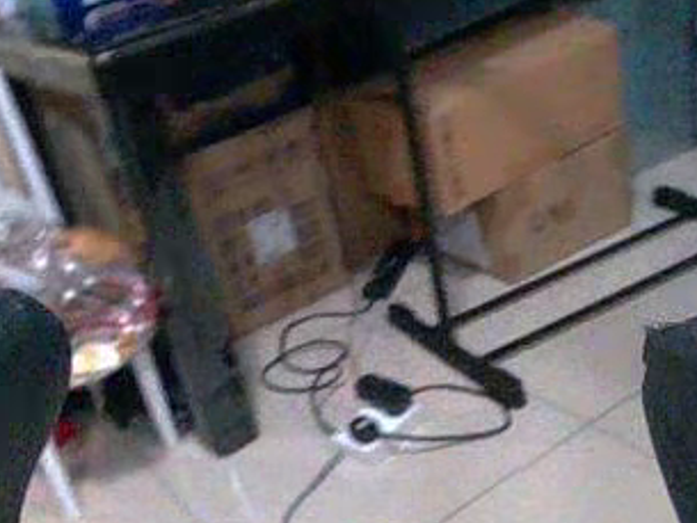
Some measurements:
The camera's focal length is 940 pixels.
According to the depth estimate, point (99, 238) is 142 centimeters from the camera.
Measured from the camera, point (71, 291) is 126 centimeters away.
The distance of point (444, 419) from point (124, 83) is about 69 centimeters.
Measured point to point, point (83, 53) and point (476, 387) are 78 centimeters apart.
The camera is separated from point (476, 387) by 149 centimeters.
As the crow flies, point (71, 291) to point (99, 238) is 17 centimeters.
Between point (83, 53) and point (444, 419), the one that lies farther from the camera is point (444, 419).
